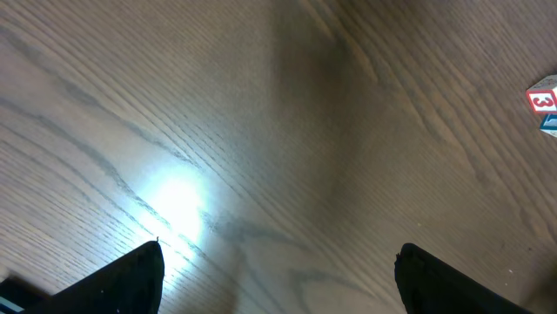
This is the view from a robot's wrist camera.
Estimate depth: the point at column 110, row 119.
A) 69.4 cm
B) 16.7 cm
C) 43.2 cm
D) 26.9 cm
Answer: D) 26.9 cm
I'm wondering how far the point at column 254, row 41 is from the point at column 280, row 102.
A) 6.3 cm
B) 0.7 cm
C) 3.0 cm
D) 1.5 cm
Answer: A) 6.3 cm
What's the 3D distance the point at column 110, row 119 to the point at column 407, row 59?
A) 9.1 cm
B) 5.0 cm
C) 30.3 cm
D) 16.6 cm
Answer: C) 30.3 cm
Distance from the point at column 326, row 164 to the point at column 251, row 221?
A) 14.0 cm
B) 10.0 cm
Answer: B) 10.0 cm
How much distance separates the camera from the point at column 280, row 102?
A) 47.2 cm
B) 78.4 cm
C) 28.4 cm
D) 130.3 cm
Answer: C) 28.4 cm
